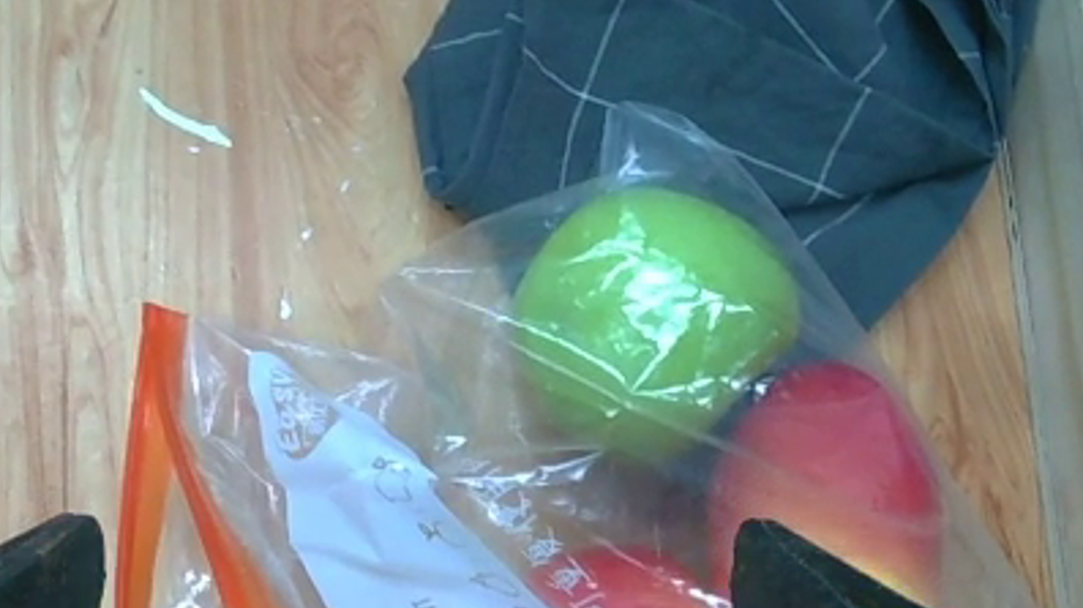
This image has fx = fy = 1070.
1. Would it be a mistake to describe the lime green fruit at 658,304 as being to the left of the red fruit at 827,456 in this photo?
No
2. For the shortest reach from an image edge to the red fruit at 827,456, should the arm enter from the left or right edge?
Right
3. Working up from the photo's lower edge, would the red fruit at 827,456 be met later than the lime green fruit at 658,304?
No
